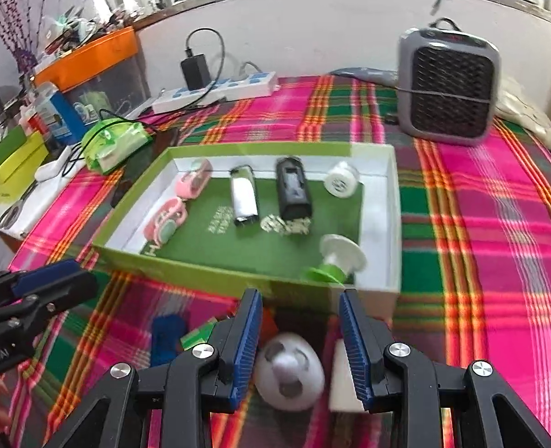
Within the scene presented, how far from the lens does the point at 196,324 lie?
7.11 inches

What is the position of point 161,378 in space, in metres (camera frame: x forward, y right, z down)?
(0.071, -0.035, 0.046)

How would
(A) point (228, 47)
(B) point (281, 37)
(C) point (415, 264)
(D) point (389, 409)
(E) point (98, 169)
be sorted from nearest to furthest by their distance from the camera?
1. (D) point (389, 409)
2. (C) point (415, 264)
3. (E) point (98, 169)
4. (B) point (281, 37)
5. (A) point (228, 47)

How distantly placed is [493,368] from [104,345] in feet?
0.784

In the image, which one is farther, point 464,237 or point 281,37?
point 281,37

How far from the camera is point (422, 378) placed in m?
0.061

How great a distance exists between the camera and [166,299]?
7.83 inches

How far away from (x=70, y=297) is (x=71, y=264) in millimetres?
50

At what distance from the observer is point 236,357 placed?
78 millimetres

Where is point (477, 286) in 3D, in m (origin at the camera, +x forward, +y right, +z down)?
(0.155, 0.139, 0.044)

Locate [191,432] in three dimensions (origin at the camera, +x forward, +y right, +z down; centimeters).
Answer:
(4.8, -2.0, 4.6)

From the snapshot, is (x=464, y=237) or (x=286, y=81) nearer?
(x=464, y=237)

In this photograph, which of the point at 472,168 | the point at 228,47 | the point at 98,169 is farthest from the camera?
the point at 228,47

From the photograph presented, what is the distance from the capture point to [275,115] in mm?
386

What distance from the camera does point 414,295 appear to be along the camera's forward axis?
0.164 meters

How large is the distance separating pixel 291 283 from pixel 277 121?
27.8 centimetres

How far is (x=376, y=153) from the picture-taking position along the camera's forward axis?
0.233 metres

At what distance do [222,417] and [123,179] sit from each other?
0.307 metres

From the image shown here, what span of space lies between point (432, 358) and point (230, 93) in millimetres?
483

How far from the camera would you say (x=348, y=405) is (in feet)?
0.370

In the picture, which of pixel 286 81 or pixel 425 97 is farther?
pixel 286 81

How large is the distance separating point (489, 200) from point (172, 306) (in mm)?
286

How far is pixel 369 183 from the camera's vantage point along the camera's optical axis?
9.65 inches
